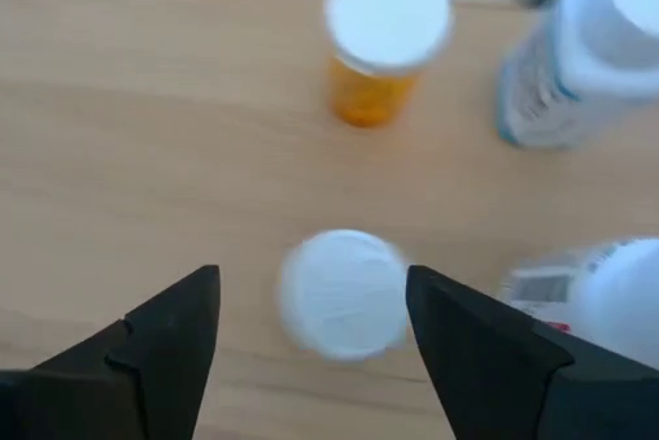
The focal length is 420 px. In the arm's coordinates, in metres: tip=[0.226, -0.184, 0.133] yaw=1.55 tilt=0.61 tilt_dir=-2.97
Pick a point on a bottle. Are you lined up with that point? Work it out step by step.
Bottle: at (590, 69)
Where the gripper would land if lowered straight down: (326, 294)
Error right in the picture ≈ 0.097 m
Error up in the picture ≈ 0.077 m
Picture right, in the arm's axes = (cos(yaw), sin(yaw)) = (cos(1.55), sin(1.55)) = (0.021, 1.000)
Picture up, in the arm's axes = (-sin(yaw), cos(yaw)) = (-1.000, 0.021)
Move = error right × picture right + error up × picture up = 0.097 × (0.021, 1.000) + 0.077 × (-1.000, 0.021) = (-0.075, 0.099) m
New position = tip + move = (0.226, -0.184) + (-0.075, 0.099) = (0.151, -0.085) m
Length of the move = √((-0.075)² + 0.099²) = 0.124 m
Lined up (within 0.02 m)? 0.124 ≥ 0.02, so no
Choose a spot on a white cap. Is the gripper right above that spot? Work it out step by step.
White cap: at (640, 11)
Where the gripper would land if lowered straight down: (326, 294)
Error right in the picture ≈ 0.103 m
Error up in the picture ≈ 0.085 m
Picture right, in the arm's axes = (cos(yaw), sin(yaw)) = (cos(1.55), sin(1.55)) = (0.021, 1.000)
Picture up, in the arm's axes = (-sin(yaw), cos(yaw)) = (-1.000, 0.021)
Move = error right × picture right + error up × picture up = 0.103 × (0.021, 1.000) + 0.085 × (-1.000, 0.021) = (-0.083, 0.105) m
New position = tip + move = (0.226, -0.184) + (-0.083, 0.105) = (0.143, -0.079) m
Length of the move = √((-0.083)² + 0.105²) = 0.134 m
Lined up (within 0.02 m)? 0.134 ≥ 0.02, so no
